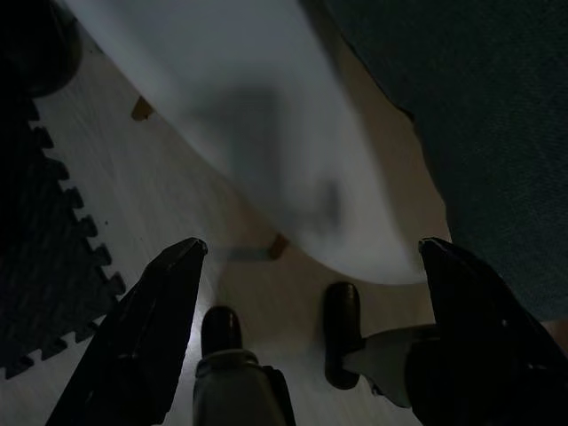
Depth reading at the surface at [25, 198]?
[a] 1960 mm [b] 3625 mm [c] 1060 mm [d] 573 mm
Answer: [d] 573 mm
Depth reading at the surface at [59, 371]?
[a] 556 mm [b] 1146 mm
Answer: [a] 556 mm
Depth reading at the surface at [148, 382]?
[a] 178 mm [b] 111 mm [c] 43 mm [d] 70 mm
Answer: [d] 70 mm
